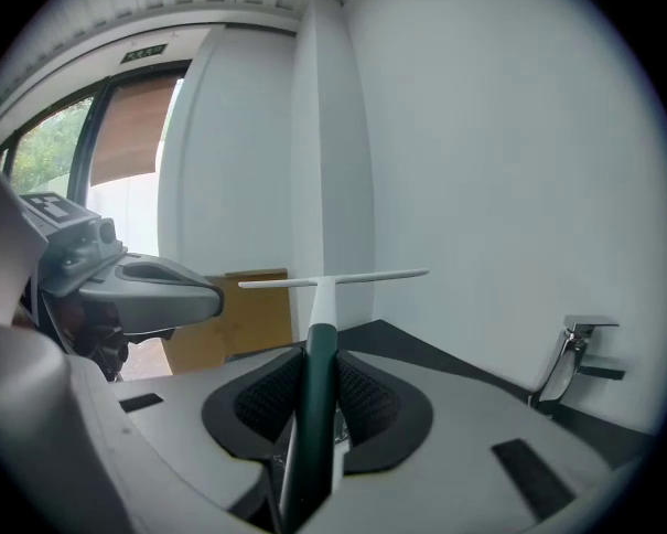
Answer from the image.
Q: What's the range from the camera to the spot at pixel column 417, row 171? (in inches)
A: 15.3 in
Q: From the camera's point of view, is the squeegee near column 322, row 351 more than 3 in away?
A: yes
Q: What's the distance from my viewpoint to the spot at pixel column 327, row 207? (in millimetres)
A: 490 mm
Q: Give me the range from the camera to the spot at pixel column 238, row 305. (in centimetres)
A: 67.3 cm
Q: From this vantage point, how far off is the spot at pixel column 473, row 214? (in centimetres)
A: 28.7 cm
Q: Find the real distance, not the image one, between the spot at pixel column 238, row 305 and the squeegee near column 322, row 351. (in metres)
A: 0.714 m
